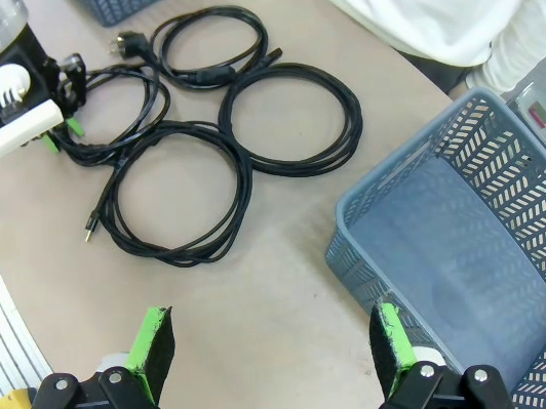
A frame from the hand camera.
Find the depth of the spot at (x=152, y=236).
383 mm from the camera.

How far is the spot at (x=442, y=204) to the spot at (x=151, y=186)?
Roughly 336 mm in a straight line.

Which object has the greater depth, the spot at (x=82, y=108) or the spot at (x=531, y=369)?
The spot at (x=82, y=108), it's more distant.

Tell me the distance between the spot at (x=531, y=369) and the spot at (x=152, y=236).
Roughly 465 mm.

